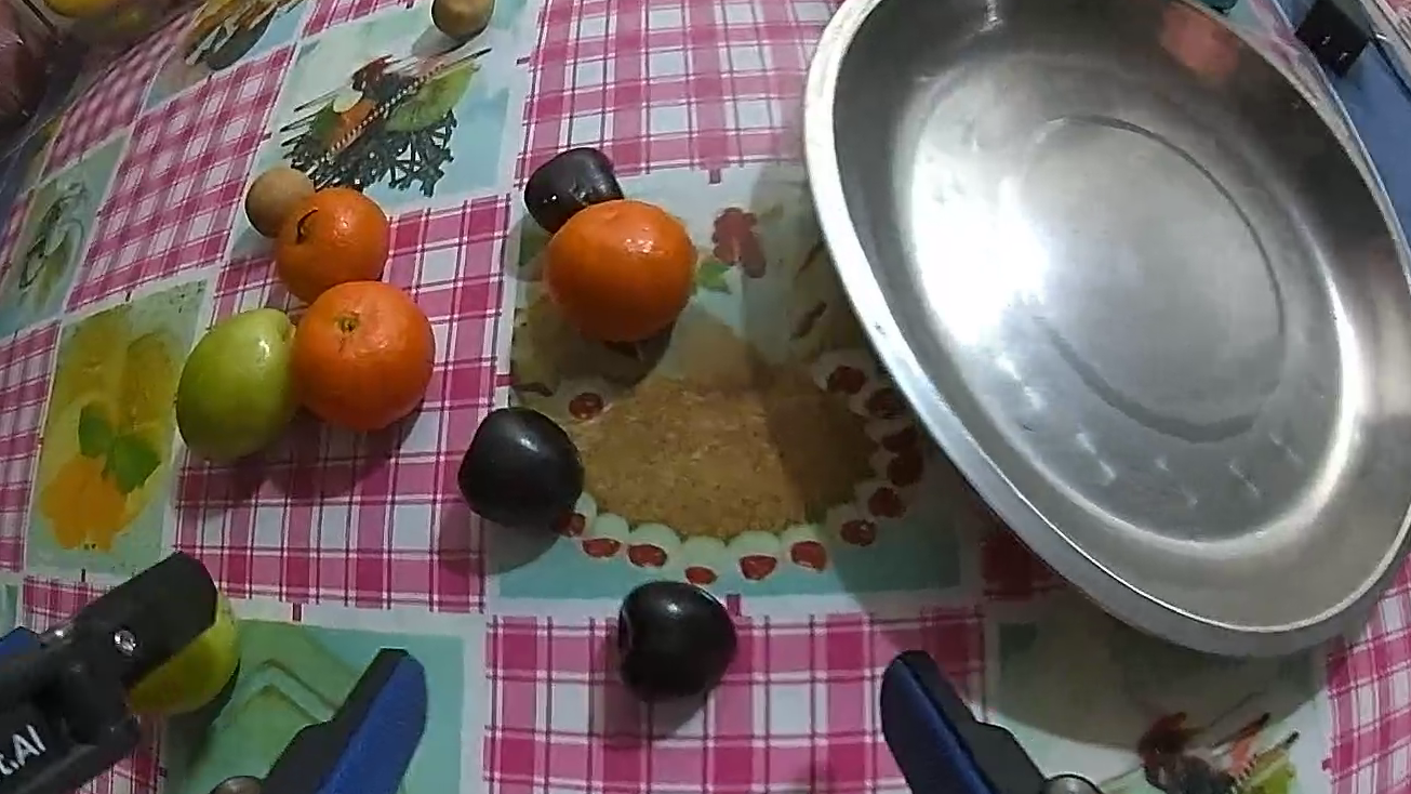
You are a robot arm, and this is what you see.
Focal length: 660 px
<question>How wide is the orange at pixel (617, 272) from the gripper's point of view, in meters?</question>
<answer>0.035</answer>
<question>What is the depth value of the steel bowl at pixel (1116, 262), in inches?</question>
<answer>6.0</answer>
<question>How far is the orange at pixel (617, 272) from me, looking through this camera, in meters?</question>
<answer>0.144</answer>
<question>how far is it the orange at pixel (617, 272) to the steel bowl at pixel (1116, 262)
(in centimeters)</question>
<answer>14.7</answer>
